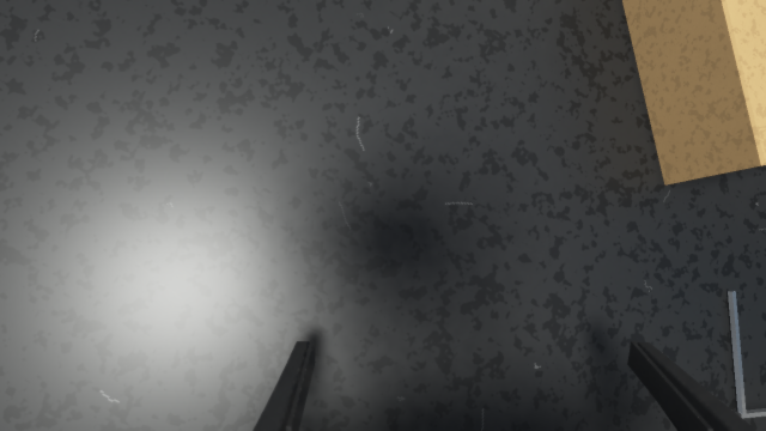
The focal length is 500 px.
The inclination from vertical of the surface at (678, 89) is 0 degrees.
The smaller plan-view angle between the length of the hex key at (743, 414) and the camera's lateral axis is 89 degrees.
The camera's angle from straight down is 13 degrees.
